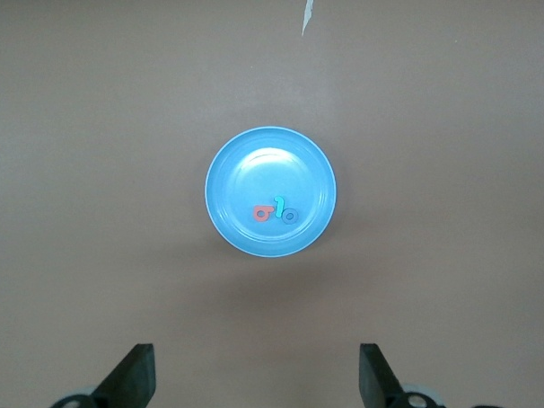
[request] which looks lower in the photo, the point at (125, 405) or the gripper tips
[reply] the point at (125, 405)
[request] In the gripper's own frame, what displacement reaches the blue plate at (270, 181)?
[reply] 5 mm to the left, 87 mm up and 386 mm forward
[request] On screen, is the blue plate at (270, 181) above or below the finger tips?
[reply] above
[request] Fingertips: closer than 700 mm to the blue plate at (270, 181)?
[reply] yes
